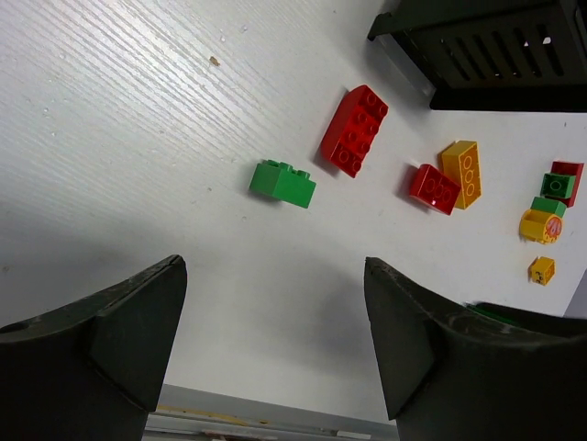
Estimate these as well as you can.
Along the approach direction, how far is the orange-yellow brick near (459, 158) past the fingertips in centimetres?
=> roughly 19.0 cm
What's the camera depth reading for the green lego near (276, 179) in centimetres?
=> roughly 23.3 cm
